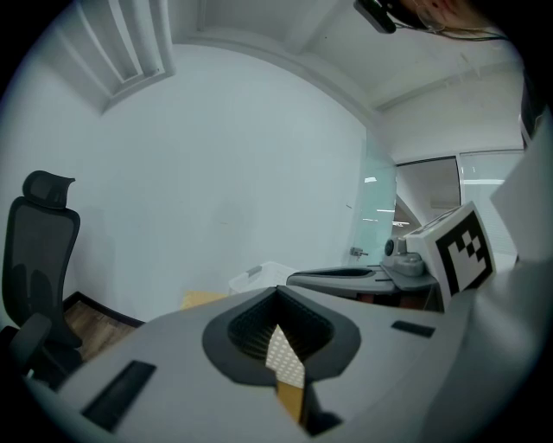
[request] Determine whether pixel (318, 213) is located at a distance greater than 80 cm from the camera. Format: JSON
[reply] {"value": true}
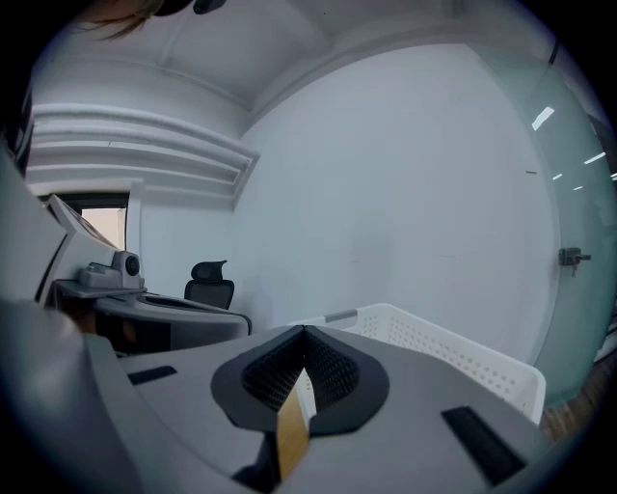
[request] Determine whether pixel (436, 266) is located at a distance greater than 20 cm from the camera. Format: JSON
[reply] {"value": true}
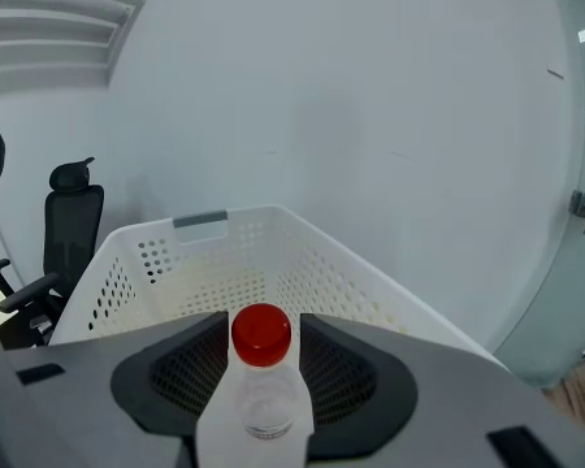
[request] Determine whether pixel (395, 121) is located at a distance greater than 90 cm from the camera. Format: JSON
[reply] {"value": false}
